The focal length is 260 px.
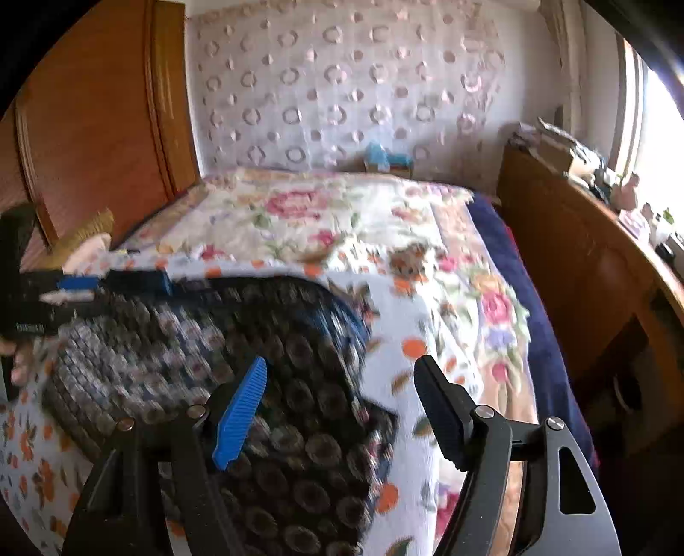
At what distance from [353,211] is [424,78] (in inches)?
48.64

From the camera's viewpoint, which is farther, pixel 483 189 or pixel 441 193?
pixel 483 189

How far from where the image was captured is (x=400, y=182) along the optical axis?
1148 millimetres

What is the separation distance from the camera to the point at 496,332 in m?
0.549

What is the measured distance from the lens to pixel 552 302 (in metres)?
1.045

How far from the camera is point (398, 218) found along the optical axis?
2.993ft

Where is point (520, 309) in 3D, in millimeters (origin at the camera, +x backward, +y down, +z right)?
(-596, 38, 478)

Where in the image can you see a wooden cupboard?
[94,120]

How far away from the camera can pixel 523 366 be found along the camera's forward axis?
1.552 feet

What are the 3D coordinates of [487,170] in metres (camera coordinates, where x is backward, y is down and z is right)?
(-1.602, -0.915, 1.089)

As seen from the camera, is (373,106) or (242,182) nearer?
(242,182)

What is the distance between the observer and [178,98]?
1327 mm

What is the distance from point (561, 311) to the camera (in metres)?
0.976

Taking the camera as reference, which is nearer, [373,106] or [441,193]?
[441,193]

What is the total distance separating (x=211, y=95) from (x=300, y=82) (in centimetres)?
70.1

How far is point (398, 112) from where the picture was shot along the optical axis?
4.765 ft

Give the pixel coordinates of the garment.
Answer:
(193, 342)

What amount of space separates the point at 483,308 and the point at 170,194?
1329mm

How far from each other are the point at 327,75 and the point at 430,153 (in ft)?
2.880
